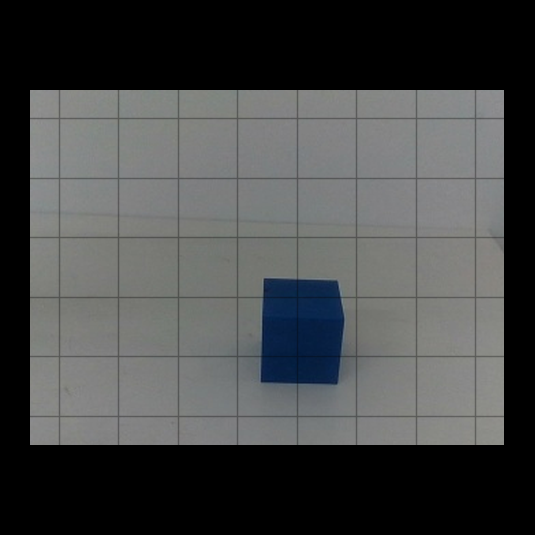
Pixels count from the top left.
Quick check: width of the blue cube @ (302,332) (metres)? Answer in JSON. {"answer_m": 0.050}
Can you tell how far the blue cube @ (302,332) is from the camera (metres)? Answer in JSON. {"answer_m": 0.380}
